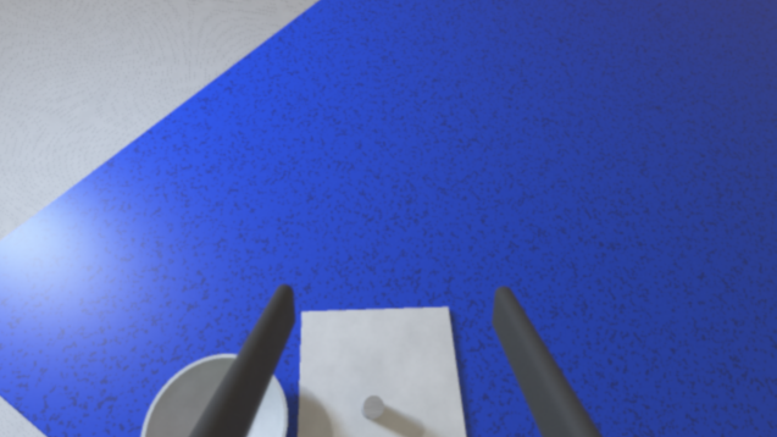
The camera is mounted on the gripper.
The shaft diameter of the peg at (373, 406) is 2 cm.
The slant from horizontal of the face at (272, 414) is 51°.
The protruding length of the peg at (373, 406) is 5 cm.
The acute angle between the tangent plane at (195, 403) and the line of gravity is 45°.
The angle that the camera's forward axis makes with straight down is 30°.
